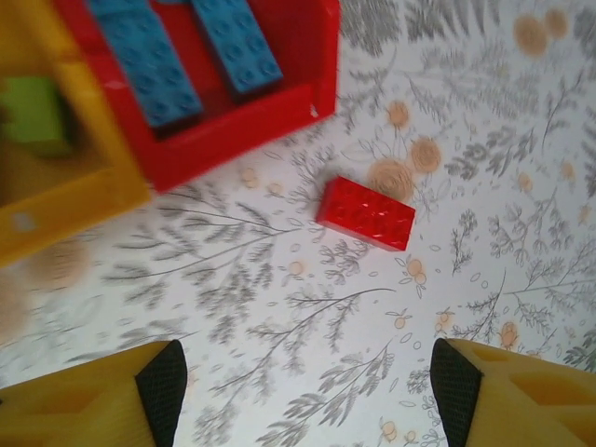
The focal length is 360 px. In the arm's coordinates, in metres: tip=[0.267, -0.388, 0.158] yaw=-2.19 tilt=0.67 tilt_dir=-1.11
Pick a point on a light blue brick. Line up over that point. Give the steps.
Light blue brick: pixel (228, 20)
Spot straight below the gripper: (227, 306)
Offset right in the image ≈ -0.006 m
Offset up in the image ≈ 0.174 m
Image right, in the arm's axes = (cos(yaw), sin(yaw)) = (cos(-2.19), sin(-2.19)) = (-0.580, -0.814)
Image up, in the arm's axes = (-sin(yaw), cos(yaw)) = (0.814, -0.580)
Move = offset right * image right + offset up * image up = -0.006 * (-0.580, -0.814) + 0.174 * (0.814, -0.580) = (0.145, -0.096) m
Target = tip + move = (0.267, -0.388) + (0.145, -0.096) = (0.412, -0.484) m
Distance to move = sqrt(0.145^2 + (-0.096)^2) = 0.174 m
Lined up before the move (within 0.02 m)? 0.174 >= 0.02, so no
